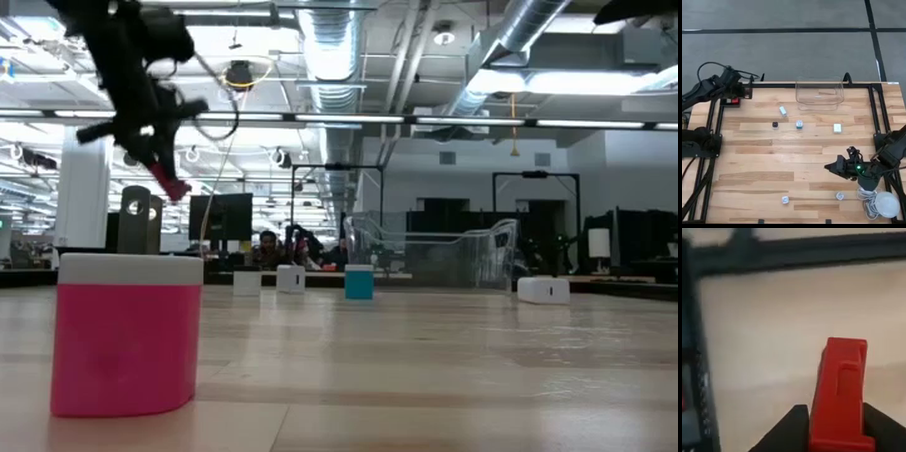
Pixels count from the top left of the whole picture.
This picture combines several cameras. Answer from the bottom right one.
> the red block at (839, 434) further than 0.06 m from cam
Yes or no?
Yes.
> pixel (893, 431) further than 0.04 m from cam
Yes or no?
Yes.
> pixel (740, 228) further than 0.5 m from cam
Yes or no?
No.
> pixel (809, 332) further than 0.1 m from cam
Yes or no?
Yes.
